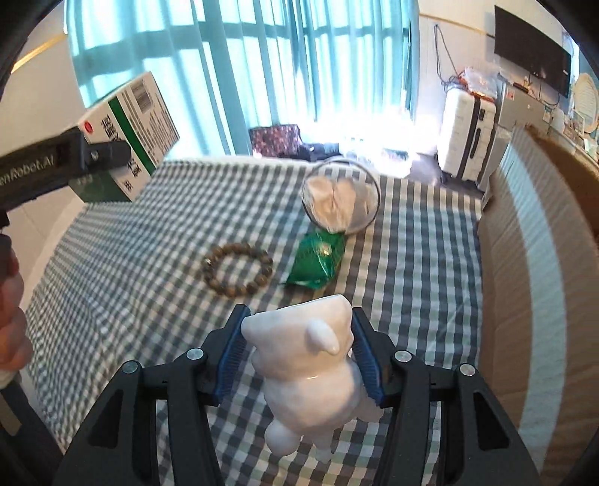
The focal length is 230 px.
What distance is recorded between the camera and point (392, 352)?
78 mm

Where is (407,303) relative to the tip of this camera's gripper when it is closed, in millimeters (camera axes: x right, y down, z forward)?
(102, 13, 70)

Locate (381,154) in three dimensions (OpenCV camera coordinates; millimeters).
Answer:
(503, -593, 1268)

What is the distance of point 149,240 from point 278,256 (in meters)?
0.212

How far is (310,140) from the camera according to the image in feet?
5.285

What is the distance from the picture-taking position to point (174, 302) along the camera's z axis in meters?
0.234

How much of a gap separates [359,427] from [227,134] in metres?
1.394

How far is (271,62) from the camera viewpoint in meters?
1.189

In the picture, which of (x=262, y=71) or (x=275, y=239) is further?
(x=262, y=71)

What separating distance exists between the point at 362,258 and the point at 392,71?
1.802 metres

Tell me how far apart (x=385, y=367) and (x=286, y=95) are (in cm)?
190.4

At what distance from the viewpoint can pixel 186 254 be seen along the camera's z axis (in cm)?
27.5

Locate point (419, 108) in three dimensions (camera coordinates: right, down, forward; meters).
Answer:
(0.897, -1.073, 1.323)

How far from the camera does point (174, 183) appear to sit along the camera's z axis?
381 mm

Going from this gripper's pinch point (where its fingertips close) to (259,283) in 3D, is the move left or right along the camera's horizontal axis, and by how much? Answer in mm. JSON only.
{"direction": "left", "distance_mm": 43}

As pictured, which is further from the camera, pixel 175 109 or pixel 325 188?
pixel 175 109

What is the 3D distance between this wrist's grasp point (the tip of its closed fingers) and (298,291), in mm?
97

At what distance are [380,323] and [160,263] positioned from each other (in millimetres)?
274

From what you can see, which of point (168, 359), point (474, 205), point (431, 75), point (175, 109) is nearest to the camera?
point (168, 359)

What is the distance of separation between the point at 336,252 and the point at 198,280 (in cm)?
15.9

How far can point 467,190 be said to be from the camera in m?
1.222

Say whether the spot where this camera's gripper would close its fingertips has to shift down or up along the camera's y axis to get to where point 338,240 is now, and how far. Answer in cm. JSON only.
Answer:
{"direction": "up", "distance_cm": 4.7}

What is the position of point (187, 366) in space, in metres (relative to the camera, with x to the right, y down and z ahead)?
(-0.039, 0.040, 0.067)

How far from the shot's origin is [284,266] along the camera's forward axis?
0.247 meters

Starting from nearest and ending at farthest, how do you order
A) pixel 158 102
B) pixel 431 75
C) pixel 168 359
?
pixel 158 102, pixel 168 359, pixel 431 75

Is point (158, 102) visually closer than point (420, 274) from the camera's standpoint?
Yes

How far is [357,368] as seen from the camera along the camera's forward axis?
0.283 feet
